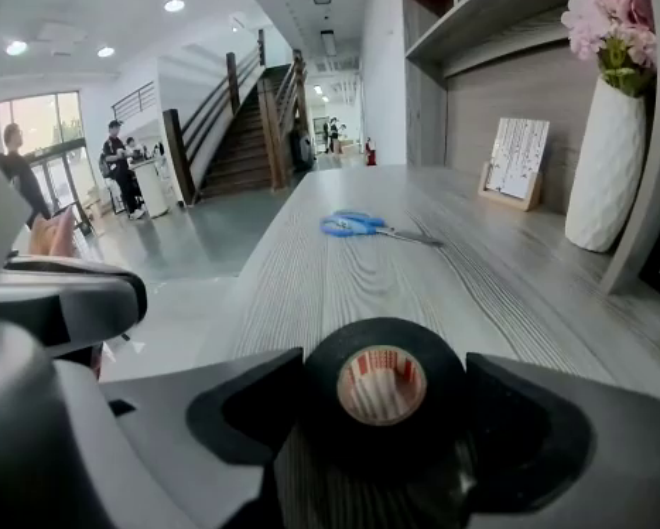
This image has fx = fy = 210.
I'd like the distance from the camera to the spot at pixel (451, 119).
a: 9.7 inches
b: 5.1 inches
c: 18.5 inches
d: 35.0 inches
c
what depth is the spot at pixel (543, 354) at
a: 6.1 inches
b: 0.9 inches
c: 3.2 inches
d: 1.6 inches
c
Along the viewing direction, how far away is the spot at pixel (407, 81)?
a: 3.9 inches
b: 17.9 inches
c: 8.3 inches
b
